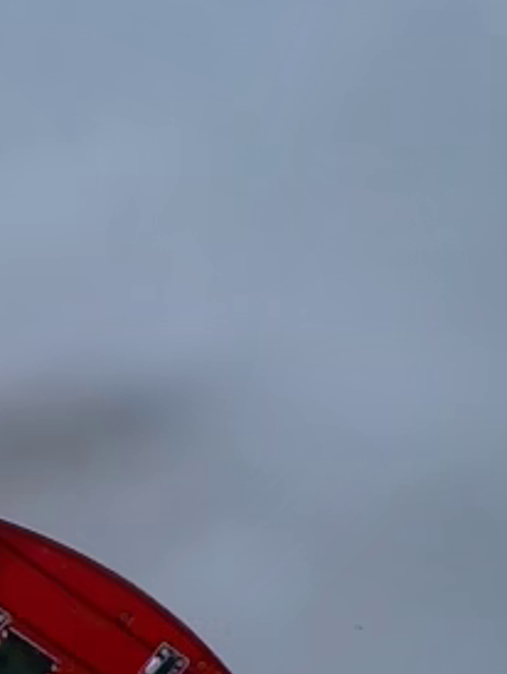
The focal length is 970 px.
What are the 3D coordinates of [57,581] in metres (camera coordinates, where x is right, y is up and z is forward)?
(-0.020, -0.025, 0.096)

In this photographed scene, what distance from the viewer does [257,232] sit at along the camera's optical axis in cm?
15.5

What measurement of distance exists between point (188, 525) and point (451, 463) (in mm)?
48

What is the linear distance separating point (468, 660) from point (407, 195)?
0.294 ft

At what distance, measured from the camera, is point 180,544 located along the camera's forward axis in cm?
16.5

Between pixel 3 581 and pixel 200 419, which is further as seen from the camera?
pixel 200 419

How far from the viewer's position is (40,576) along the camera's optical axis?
0.095m

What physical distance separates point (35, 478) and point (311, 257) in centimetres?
5.8

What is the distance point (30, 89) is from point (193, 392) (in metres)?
0.053

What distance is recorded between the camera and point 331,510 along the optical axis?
17.0 centimetres

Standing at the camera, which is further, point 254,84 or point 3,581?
point 254,84

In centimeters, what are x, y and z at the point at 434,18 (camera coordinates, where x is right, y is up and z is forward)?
(2.7, 4.7, 15.3)

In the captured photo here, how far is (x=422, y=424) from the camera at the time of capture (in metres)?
0.169

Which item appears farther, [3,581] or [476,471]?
[476,471]

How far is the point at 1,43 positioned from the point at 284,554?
0.095 m

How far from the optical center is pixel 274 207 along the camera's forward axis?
0.507ft

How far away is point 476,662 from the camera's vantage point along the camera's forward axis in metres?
0.185

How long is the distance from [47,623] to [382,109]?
0.096m

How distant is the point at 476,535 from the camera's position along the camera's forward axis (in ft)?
0.580

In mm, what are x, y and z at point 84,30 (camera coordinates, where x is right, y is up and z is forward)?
(-24, 44, 142)

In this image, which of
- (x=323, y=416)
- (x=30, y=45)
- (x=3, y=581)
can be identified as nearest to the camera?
(x=3, y=581)

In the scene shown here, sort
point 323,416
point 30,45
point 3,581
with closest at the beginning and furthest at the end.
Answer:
point 3,581 → point 30,45 → point 323,416

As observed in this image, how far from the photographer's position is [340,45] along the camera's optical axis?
151 mm
